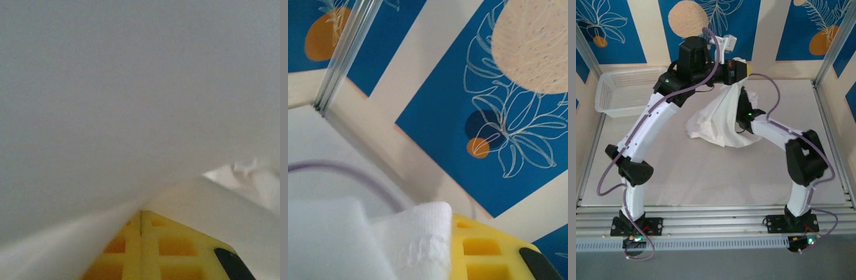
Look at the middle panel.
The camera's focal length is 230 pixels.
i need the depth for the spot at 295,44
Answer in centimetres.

53.5 centimetres

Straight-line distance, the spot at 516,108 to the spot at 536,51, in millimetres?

132 millimetres

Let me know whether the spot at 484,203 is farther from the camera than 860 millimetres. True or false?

false

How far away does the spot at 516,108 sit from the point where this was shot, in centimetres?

53.8 centimetres

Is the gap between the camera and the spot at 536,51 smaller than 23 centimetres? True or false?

false

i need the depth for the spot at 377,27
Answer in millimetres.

615 millimetres

